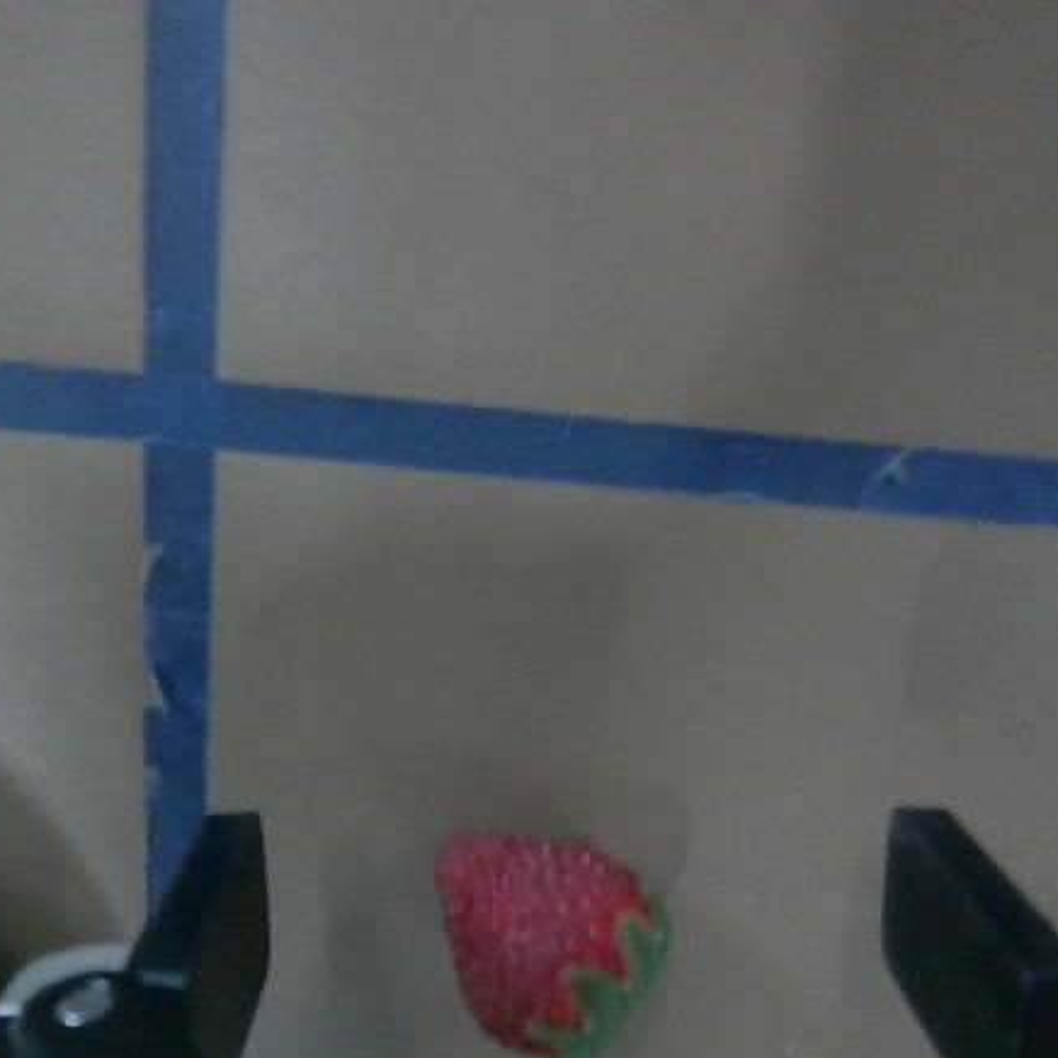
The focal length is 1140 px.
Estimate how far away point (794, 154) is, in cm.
14.5
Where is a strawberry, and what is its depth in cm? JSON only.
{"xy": [556, 935], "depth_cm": 16.6}
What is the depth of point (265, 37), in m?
0.140
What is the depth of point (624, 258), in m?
0.149
